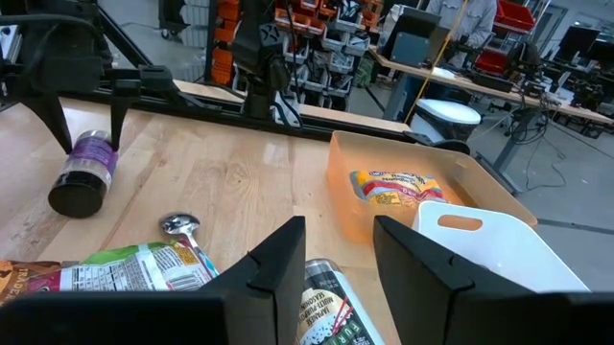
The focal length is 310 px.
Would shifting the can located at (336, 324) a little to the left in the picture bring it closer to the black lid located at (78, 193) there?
yes
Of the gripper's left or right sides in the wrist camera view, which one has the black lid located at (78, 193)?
left
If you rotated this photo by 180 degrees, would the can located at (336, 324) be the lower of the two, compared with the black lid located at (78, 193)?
no
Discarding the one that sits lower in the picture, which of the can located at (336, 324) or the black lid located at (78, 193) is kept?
the black lid
